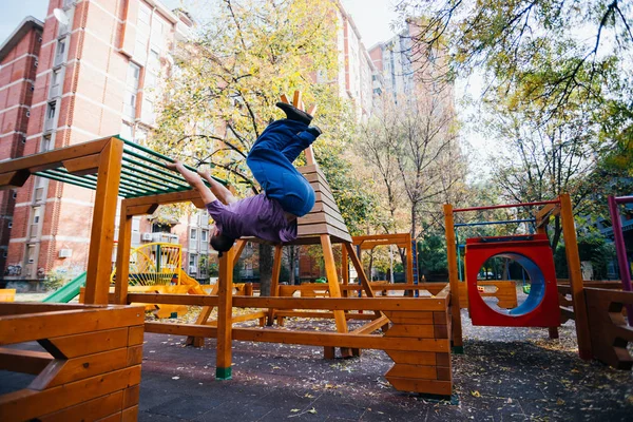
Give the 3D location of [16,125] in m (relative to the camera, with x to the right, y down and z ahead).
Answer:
(-20.97, -6.01, 23.12)

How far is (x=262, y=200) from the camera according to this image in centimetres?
290

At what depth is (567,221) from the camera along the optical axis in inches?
182

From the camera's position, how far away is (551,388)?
11.0ft

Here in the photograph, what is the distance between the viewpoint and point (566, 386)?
3.38 metres

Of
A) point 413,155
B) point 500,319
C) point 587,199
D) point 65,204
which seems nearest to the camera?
point 500,319

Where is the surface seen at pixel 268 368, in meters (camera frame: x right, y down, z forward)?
(-0.62, 2.05, 4.30)

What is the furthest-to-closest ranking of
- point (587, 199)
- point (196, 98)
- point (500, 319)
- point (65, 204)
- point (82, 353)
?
1. point (65, 204)
2. point (587, 199)
3. point (196, 98)
4. point (500, 319)
5. point (82, 353)

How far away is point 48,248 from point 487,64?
24.0 metres

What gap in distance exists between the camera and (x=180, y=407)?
9.71 feet

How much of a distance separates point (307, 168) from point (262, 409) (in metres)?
3.61

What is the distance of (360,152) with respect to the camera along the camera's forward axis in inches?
717

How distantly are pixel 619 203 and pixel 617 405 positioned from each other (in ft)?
7.86

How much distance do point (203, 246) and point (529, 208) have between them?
25720 millimetres

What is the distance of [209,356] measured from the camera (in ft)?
16.6

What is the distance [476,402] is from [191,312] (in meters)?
9.87

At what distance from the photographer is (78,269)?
822 inches

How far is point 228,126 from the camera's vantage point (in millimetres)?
11633

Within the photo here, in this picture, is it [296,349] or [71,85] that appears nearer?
[296,349]

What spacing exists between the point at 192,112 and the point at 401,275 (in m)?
26.8

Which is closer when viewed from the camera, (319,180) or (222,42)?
(319,180)

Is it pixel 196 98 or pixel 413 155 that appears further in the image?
pixel 413 155

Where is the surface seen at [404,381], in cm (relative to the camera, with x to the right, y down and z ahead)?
(85, 164, 318)
